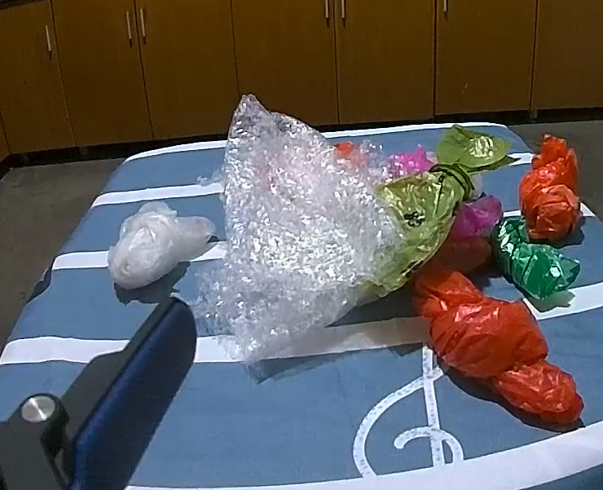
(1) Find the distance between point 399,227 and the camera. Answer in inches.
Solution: 13
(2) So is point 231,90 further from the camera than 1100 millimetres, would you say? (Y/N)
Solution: Y.
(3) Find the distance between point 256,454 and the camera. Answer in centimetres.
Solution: 29
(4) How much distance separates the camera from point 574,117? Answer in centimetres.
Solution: 194
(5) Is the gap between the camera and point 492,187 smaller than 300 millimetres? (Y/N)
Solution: N.
